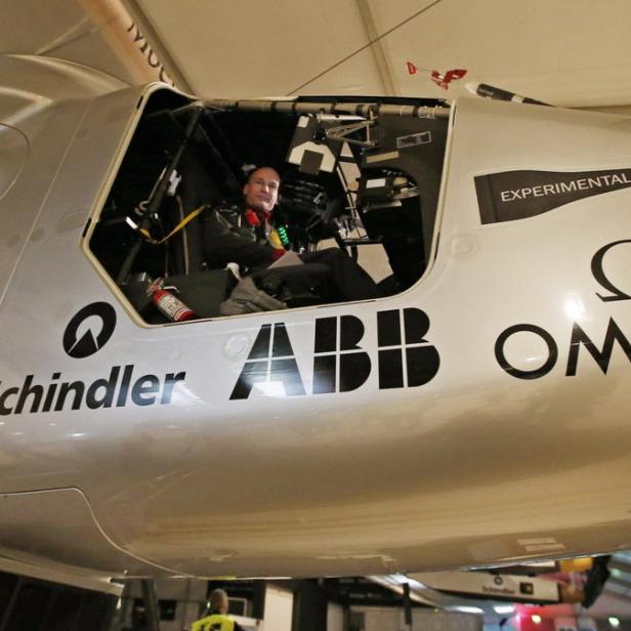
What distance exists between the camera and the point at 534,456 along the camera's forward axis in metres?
1.14

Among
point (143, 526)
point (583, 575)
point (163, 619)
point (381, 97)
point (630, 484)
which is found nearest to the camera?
point (630, 484)

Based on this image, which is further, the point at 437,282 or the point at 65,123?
the point at 65,123

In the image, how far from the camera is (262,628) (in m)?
6.46

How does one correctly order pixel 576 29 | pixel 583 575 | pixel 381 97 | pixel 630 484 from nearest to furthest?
1. pixel 630 484
2. pixel 381 97
3. pixel 576 29
4. pixel 583 575

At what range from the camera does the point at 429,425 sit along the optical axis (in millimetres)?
1170

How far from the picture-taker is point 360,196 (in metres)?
1.94

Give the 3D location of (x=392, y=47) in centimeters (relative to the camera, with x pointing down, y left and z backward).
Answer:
(-150, -43, -321)

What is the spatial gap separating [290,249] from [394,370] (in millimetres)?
1413

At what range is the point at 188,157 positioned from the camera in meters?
2.34

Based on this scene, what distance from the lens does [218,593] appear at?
4.01 m

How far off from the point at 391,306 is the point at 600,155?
66 cm

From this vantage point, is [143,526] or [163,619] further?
[163,619]

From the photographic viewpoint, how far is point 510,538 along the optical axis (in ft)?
4.19

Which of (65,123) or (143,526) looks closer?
(143,526)

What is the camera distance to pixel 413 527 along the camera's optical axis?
1.29 metres

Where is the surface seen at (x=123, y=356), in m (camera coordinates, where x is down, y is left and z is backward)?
(0.10, 0.48, -1.43)

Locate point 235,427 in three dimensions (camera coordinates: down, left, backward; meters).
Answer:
(0.25, 0.18, -1.28)

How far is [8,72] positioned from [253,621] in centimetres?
583

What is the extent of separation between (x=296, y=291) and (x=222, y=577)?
0.86 meters

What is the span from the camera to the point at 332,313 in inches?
53.3

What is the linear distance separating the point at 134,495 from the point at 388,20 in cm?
274

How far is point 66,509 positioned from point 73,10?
2.13 meters
